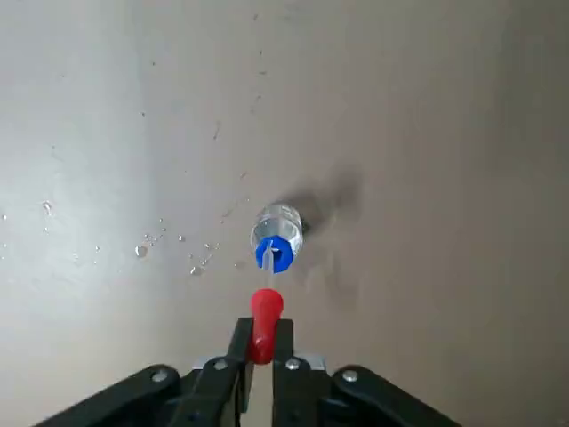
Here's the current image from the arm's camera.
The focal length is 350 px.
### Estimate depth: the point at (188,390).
Around 10.0 cm.

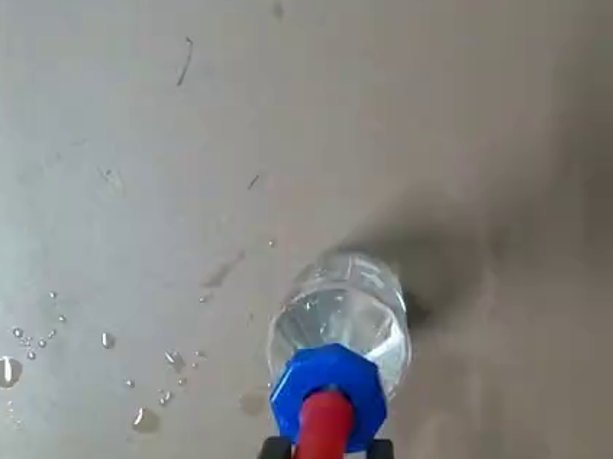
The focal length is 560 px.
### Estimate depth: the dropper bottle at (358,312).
Around 20.8 cm.

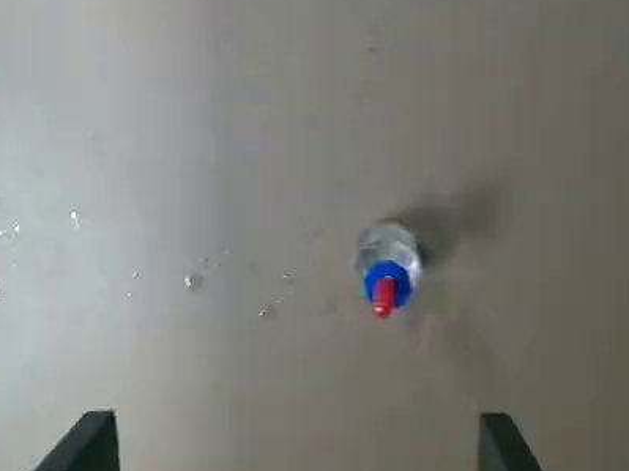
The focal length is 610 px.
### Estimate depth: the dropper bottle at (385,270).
Around 44.2 cm.

